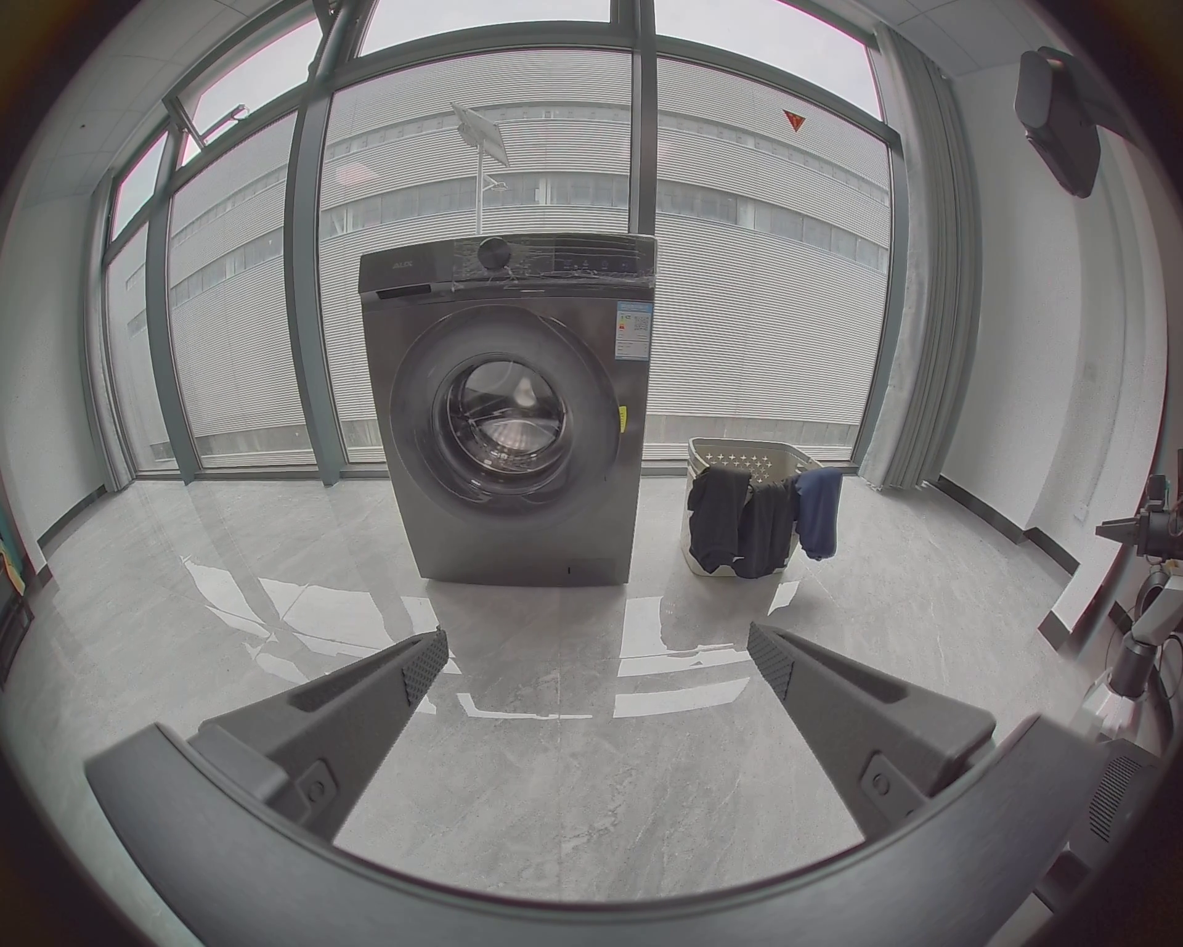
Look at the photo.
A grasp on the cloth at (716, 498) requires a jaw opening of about 11.8 centimeters.
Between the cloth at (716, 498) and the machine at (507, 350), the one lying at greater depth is the cloth.
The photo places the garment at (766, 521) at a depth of 73.4 centimeters.
